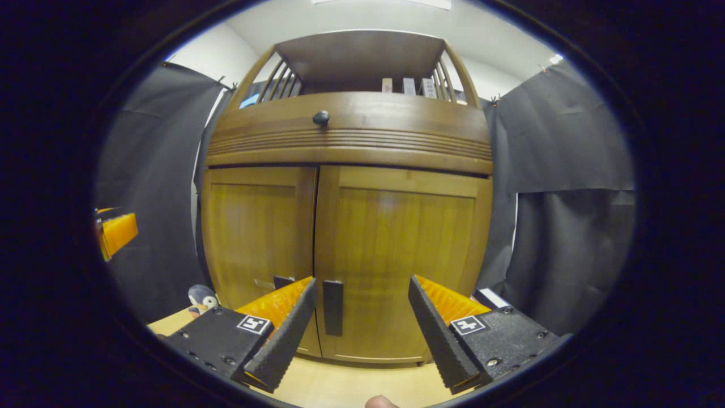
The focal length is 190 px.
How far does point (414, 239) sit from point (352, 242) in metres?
0.089

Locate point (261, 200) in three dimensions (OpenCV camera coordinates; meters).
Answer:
(-0.165, -0.014, 0.262)

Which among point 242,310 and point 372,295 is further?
point 372,295

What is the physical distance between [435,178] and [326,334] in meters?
0.368

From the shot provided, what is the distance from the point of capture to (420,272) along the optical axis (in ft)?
0.823

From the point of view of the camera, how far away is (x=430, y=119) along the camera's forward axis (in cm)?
24.2

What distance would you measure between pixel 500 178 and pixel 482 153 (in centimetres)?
81.2

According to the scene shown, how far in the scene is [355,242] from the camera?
0.254 metres

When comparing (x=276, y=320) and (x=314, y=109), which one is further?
(x=314, y=109)

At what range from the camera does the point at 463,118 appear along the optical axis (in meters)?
0.240

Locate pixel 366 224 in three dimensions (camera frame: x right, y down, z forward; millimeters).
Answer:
(5, 26, 252)

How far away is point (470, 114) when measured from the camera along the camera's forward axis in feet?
0.787

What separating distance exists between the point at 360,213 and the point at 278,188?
0.445 feet

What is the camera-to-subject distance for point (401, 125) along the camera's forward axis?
0.244 meters

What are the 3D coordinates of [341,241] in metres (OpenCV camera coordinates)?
(-0.031, 0.053, 0.255)

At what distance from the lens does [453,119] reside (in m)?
0.240

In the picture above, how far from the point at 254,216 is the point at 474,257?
1.220 feet

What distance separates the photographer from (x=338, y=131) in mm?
249

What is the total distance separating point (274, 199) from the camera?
261 millimetres

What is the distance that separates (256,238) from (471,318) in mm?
312

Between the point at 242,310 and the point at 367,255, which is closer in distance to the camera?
the point at 242,310
